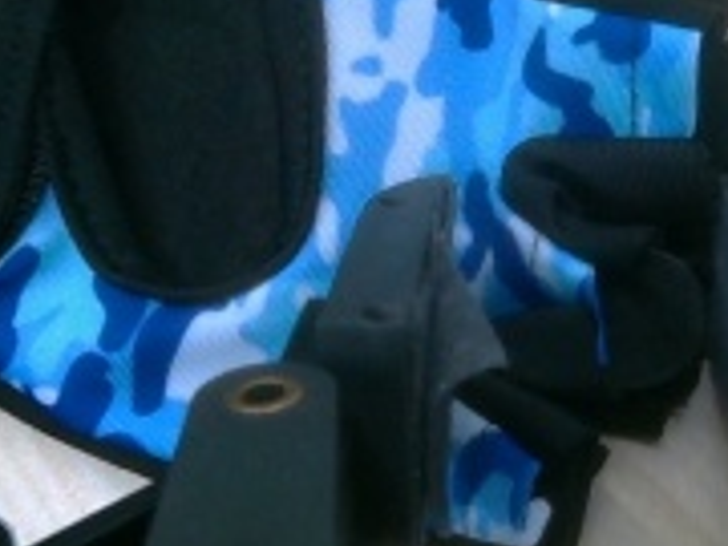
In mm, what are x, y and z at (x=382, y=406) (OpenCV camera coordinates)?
(2, 10, 70)

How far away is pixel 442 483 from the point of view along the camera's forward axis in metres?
0.082

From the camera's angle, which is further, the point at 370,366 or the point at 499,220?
the point at 499,220

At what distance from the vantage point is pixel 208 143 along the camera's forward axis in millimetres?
123

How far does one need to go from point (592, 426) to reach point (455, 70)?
4.1 cm

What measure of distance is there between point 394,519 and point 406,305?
0.69 inches

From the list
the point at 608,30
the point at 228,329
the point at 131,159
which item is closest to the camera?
the point at 608,30

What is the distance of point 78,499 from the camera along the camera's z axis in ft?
0.438

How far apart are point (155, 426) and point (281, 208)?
0.029m

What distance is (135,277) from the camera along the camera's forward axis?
0.408 feet

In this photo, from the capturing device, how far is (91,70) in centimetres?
12.7

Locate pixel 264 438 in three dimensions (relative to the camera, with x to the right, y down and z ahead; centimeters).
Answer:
(-0.6, 1.1, 6.3)

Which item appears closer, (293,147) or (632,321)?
(632,321)

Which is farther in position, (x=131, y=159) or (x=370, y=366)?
(x=131, y=159)

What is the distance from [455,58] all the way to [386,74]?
0.011 m

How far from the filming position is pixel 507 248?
0.088 meters

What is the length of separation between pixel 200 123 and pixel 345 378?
0.061 metres

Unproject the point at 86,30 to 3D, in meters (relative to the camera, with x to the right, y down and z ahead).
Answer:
(-0.038, -0.034, 0.127)

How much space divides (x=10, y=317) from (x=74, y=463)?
0.076 ft

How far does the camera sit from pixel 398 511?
0.238 ft

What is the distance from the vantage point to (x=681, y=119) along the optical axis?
3.25 inches

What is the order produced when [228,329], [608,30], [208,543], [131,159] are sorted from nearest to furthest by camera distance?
[208,543] → [608,30] → [228,329] → [131,159]

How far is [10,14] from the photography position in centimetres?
12.4
